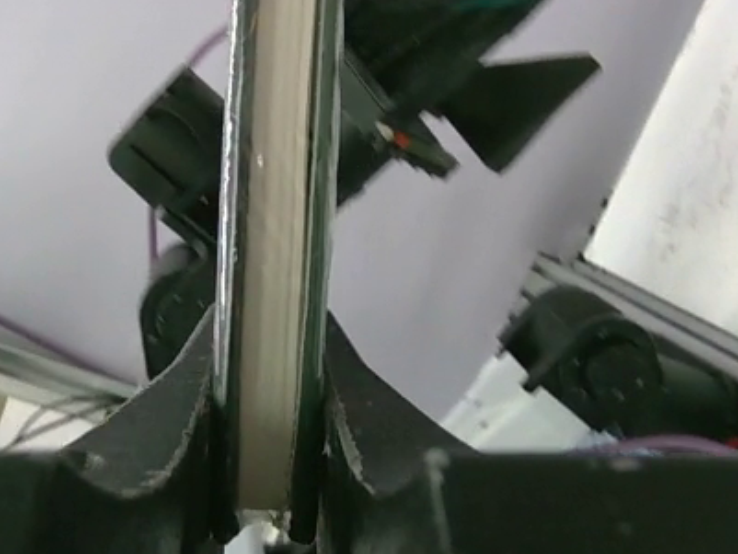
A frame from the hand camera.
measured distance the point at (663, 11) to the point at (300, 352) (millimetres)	797
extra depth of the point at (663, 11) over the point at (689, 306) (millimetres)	186
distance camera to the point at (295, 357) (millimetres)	96
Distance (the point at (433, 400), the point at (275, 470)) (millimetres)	751
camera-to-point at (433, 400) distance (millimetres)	835
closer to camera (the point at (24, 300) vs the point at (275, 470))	point at (275, 470)
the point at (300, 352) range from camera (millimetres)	96
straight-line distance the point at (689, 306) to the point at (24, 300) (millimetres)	608
